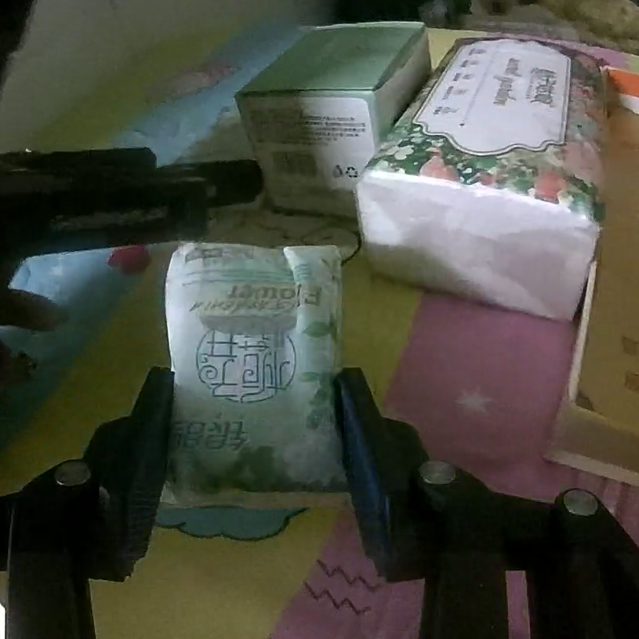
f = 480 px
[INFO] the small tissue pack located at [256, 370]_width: 4 cm.
